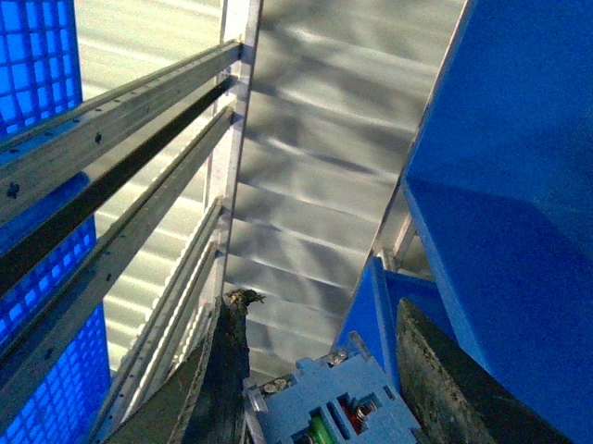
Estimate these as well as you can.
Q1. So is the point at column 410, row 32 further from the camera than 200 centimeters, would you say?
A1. No.

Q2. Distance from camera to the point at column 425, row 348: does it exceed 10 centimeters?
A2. No.

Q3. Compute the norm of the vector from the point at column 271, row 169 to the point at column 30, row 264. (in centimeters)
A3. Roughly 71.8 centimeters.

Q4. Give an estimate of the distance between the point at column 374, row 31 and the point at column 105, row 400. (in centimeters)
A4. Roughly 82.8 centimeters.

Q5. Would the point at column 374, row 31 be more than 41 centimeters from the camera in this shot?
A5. Yes.

